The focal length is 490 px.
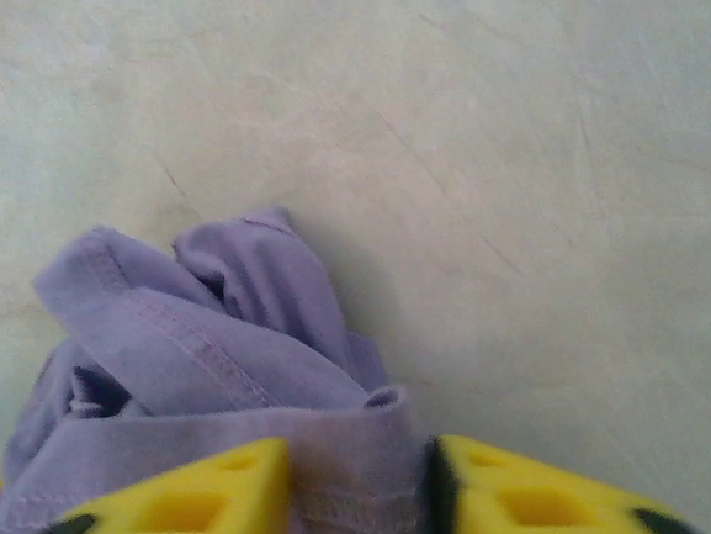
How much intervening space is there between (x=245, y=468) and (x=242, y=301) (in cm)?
5.9

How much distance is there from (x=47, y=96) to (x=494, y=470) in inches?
11.23

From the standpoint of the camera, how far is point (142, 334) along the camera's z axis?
0.12 m

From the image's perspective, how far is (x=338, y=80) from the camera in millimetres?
159

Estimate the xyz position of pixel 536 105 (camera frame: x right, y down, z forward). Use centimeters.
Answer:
(4.7, -4.2, 12.7)

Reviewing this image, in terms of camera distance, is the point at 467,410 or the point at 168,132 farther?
the point at 168,132

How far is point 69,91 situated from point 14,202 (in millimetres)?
77

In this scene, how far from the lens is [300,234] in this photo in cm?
16.6

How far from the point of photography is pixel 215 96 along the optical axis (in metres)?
0.19

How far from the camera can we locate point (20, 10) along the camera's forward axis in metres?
0.27

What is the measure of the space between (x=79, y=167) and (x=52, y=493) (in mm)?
180

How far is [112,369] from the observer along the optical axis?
116 mm

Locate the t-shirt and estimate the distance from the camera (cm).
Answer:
[186,352], 11.4 cm

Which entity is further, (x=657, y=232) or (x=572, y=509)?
(x=657, y=232)

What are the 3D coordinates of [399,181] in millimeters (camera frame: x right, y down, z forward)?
(13, -26, 147)

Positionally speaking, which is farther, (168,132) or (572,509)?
(168,132)

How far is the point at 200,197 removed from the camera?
0.630 ft

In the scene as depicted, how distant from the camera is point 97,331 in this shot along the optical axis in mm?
122
